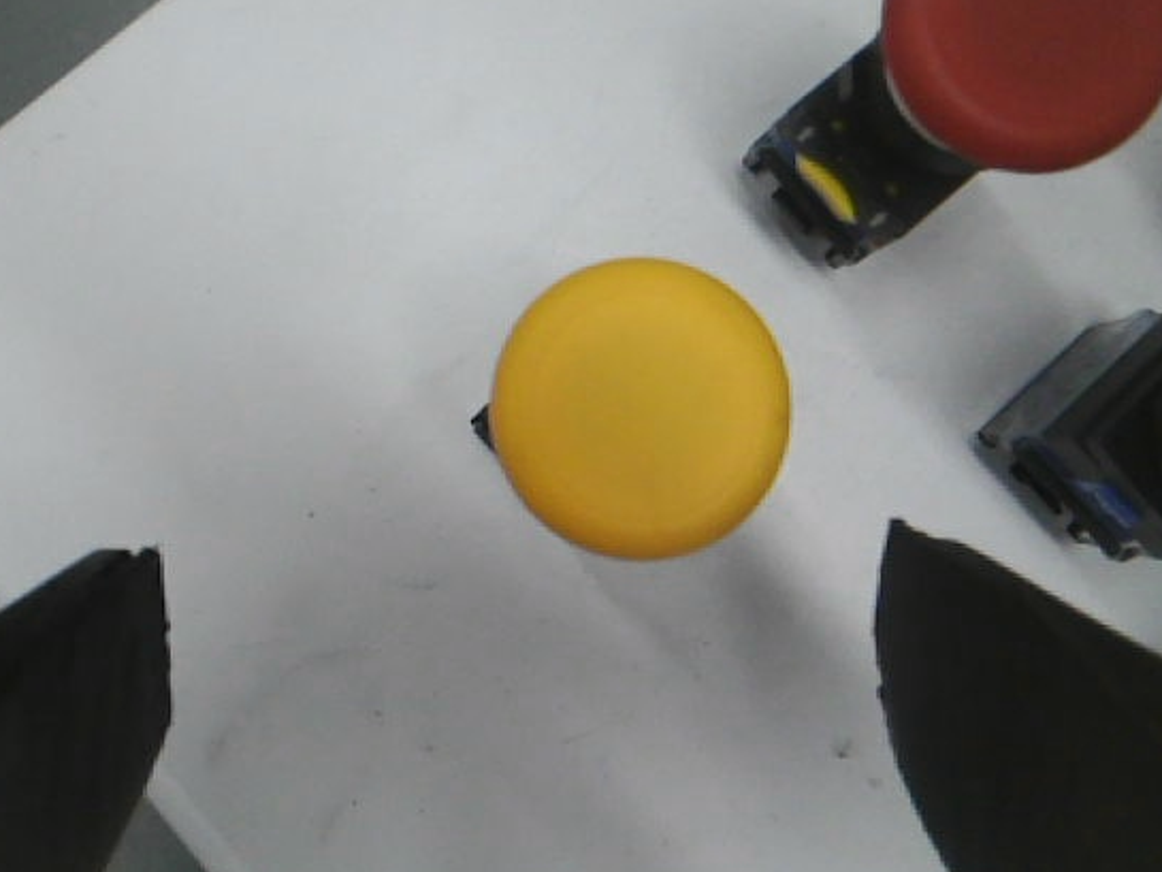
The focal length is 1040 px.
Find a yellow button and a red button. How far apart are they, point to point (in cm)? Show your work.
Yellow button: pixel (638, 404), depth ≈ 13.1 cm
Red button: pixel (1033, 20), depth ≈ 13.6 cm
Offset in the image plane ≈ 7.1 cm
Depth offset = 13.6 − 13.1 = 0.5 cm
Total distance = √(offset in the image plane² + depth offset²) = √(7.1² + 0.5²) = 7.1 cm
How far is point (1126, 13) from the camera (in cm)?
13.7
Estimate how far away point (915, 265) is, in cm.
20.9
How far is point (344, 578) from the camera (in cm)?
20.2
